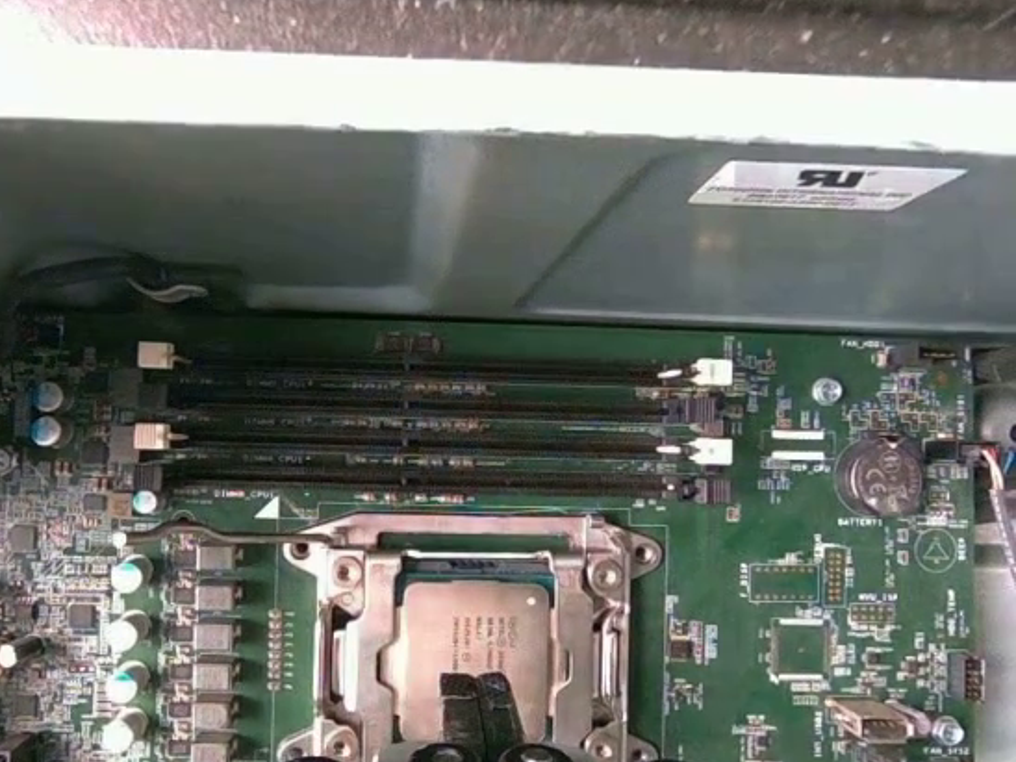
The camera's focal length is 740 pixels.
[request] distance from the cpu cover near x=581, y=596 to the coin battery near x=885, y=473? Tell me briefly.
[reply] Best guess: 0.092 meters.
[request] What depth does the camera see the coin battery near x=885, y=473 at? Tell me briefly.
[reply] 0.201 meters, roughly.
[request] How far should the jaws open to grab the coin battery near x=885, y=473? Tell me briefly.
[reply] I'd put it at 0.023 meters.
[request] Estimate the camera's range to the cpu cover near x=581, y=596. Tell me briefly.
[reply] Maybe 0.194 meters.
